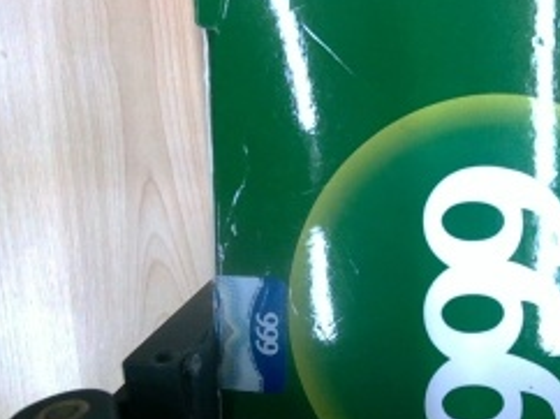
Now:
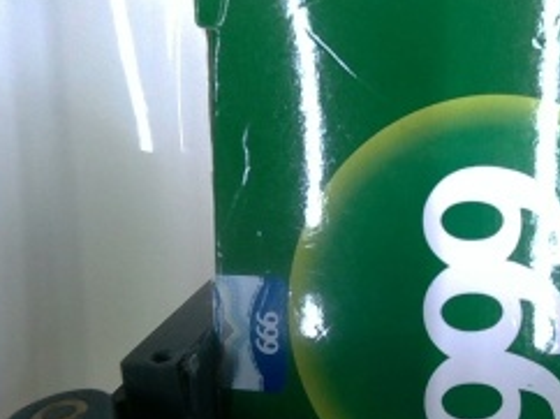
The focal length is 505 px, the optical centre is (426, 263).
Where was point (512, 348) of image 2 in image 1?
moved
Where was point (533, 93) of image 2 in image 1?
moved
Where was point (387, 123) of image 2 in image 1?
moved
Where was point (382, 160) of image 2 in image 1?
moved
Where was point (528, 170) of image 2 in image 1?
moved
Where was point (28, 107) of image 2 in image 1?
[168, 36]
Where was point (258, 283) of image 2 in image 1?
moved
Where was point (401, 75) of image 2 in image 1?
moved
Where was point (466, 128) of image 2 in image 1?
moved
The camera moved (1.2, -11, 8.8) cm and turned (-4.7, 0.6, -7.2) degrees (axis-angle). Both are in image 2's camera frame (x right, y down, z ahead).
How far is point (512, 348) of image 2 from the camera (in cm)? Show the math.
Same point in image 1: it moved, so can't triangulate
Estimated depth ≈ 7.3 cm
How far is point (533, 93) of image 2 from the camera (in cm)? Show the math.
Same point in image 1: it moved, so can't triangulate
Estimated depth ≈ 6.9 cm
